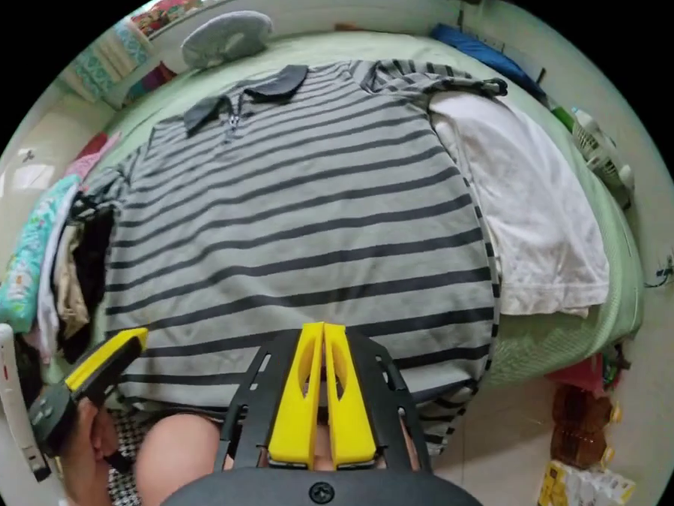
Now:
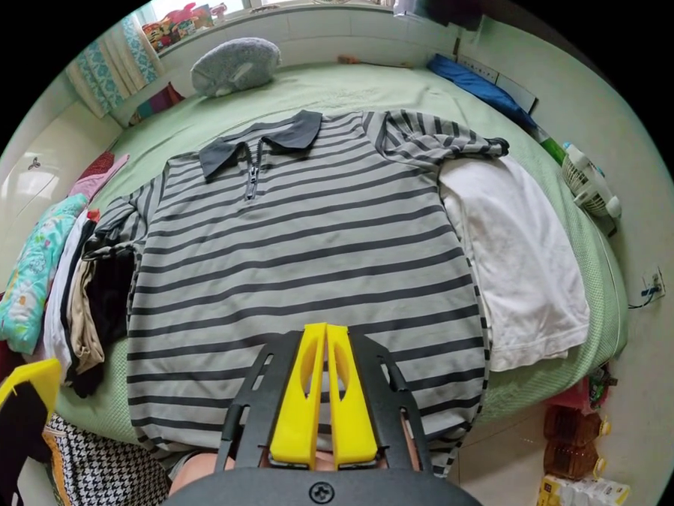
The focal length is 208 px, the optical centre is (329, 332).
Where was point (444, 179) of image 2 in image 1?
[434, 107]
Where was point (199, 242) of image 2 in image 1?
[175, 190]
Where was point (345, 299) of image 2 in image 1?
[319, 225]
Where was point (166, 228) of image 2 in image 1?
[147, 184]
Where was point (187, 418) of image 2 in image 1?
[157, 371]
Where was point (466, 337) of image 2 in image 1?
[469, 268]
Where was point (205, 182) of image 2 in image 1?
[187, 137]
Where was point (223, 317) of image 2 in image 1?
[191, 259]
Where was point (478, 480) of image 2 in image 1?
[482, 458]
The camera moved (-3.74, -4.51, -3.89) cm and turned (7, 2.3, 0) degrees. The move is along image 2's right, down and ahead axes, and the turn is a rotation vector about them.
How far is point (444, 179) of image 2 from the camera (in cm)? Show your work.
Same point in image 1: (434, 107)
Lens distortion: too large to triangulate
Estimated depth ≈ 22.0 cm
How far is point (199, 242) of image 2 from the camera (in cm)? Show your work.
Same point in image 1: (175, 190)
Lens distortion: too large to triangulate
Estimated depth ≈ 28.1 cm
